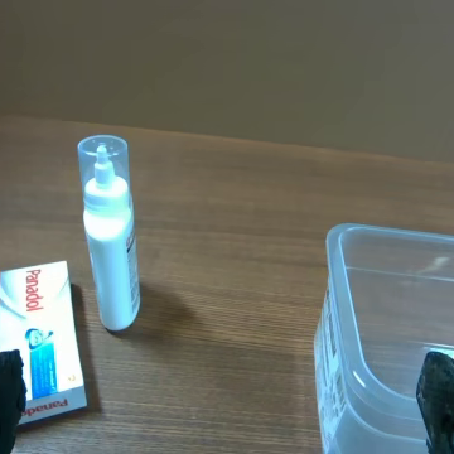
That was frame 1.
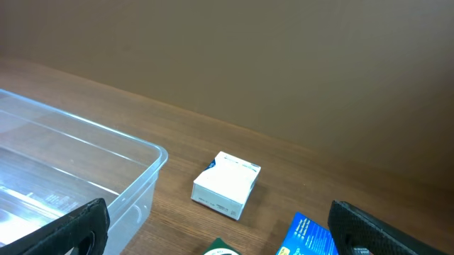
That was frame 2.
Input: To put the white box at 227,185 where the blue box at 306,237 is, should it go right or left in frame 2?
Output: right
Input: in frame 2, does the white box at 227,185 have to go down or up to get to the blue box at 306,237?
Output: down
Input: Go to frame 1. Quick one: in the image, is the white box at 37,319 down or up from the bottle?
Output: down
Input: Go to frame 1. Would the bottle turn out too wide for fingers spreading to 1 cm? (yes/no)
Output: yes
